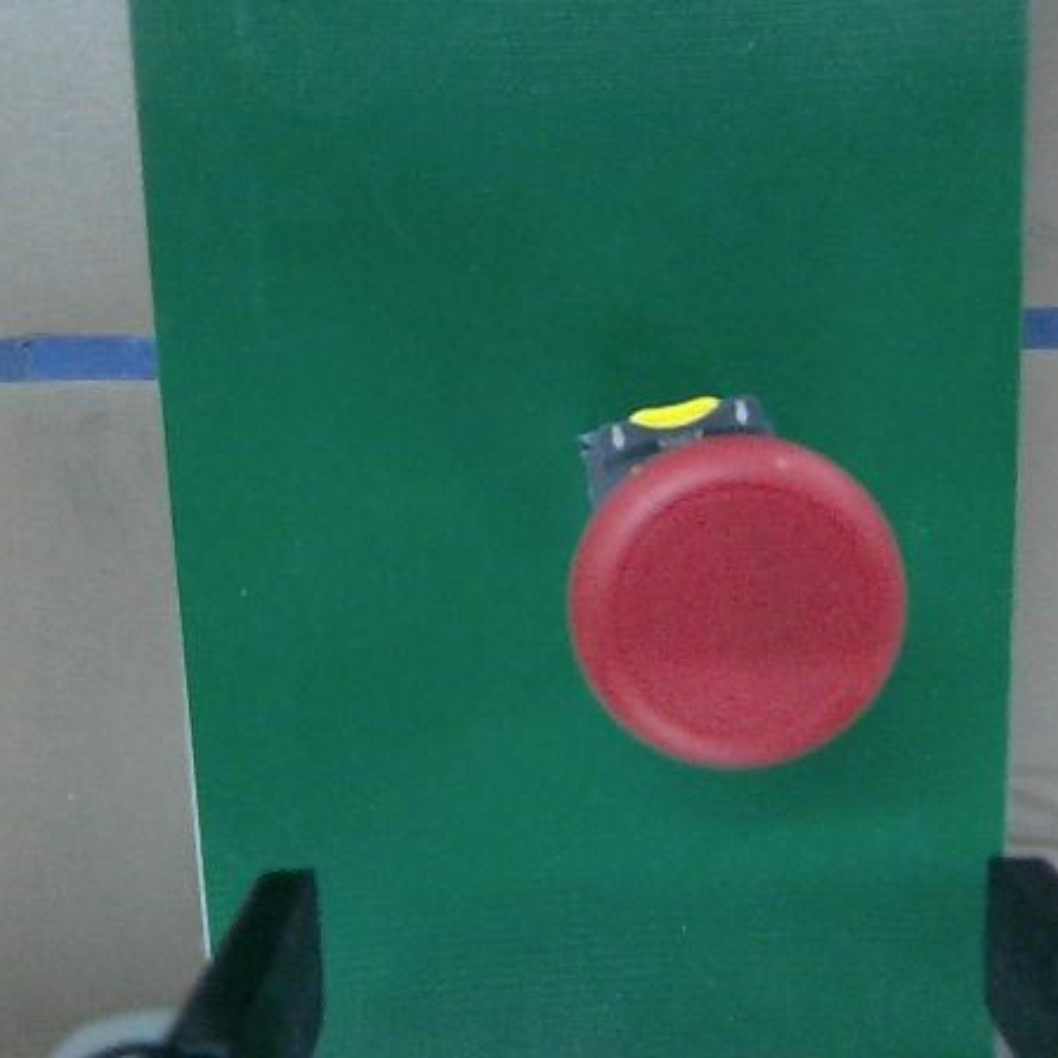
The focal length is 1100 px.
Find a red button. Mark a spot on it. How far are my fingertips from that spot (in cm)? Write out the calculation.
Where the fingertips would meet: at (645, 886), depth ≈ 16.0 cm
Red button: at (738, 608), depth ≈ 15.2 cm
Ahead = object depth - fingertip depth = 15.2 - 16.0 = -0.8 cm
Right of the fingertips ≈ 1.2 cm
Down from the fingertips ≈ -4.1 cm
Straight-line distance = sqrt(ahead^2 + right^2 + down^2) = sqrt((-0.8)^2 + 1.2^2 + (-4.1)^2) = 4.3 cm
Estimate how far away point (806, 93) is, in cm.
18.5
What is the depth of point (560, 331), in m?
0.189
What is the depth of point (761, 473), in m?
0.152
